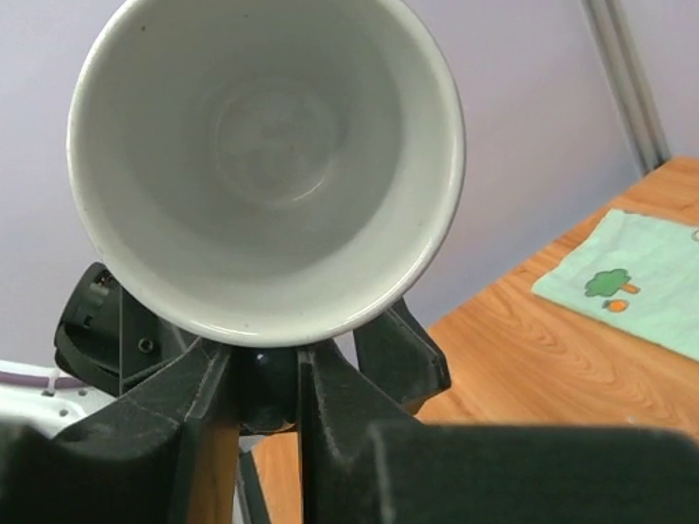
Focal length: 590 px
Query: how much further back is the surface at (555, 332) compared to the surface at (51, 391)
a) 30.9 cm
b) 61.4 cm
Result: a)
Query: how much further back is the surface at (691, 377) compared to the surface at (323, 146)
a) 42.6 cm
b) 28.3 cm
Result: a)
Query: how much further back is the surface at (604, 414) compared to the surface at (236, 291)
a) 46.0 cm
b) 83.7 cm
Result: a)
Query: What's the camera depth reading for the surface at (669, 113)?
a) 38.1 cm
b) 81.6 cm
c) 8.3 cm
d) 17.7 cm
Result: b)
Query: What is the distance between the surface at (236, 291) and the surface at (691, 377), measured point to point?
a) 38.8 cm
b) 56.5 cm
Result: b)
